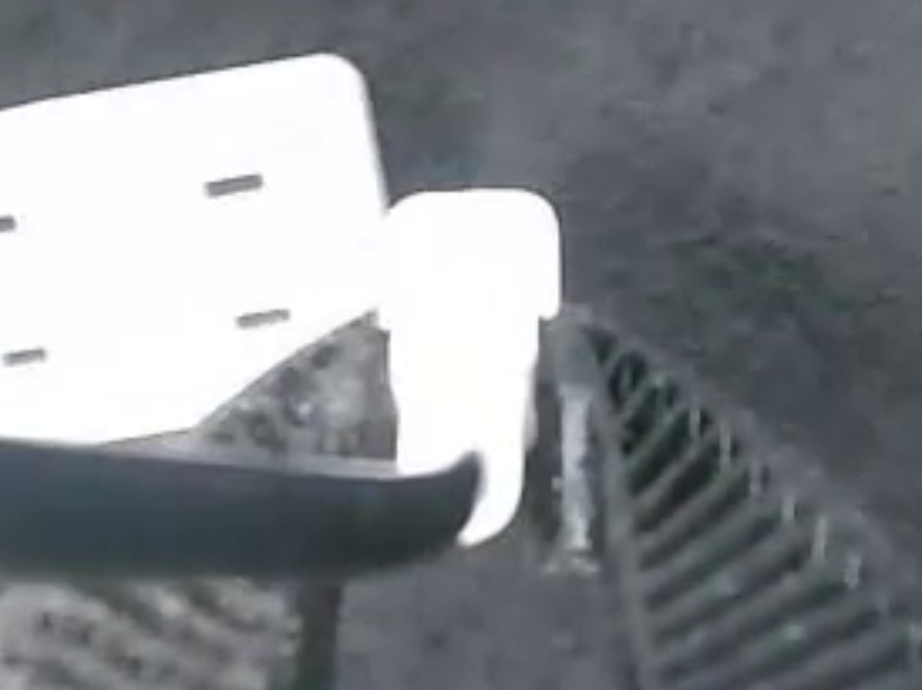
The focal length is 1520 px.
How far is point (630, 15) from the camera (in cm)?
14.8
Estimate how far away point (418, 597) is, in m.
0.156
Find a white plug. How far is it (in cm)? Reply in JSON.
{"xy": [469, 257], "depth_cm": 12.3}
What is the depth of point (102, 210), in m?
0.126
